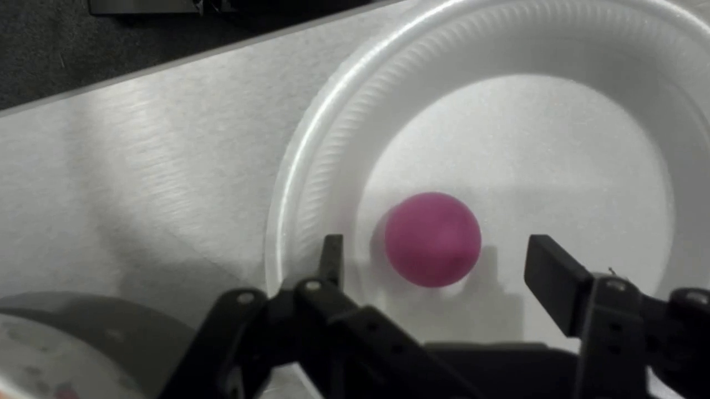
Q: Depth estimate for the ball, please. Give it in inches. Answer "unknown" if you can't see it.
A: The depth is 6.7 inches.
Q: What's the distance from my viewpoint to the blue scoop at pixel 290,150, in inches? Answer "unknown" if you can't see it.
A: unknown
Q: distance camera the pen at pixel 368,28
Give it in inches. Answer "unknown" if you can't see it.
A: unknown
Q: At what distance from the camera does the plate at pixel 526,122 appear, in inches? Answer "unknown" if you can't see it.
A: Depth: 7.4 inches.
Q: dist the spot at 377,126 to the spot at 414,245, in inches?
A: About 2.1 inches.
